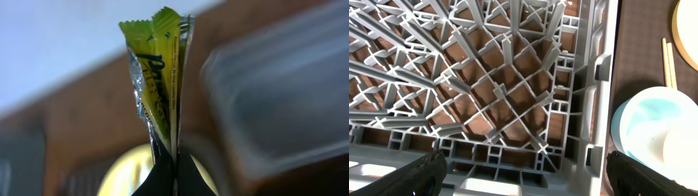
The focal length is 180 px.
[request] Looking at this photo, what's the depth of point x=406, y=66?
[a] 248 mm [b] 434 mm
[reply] [a]
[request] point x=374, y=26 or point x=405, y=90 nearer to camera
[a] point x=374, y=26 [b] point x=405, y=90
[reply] [a]
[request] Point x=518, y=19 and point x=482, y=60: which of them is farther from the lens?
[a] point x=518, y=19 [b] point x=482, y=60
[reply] [b]
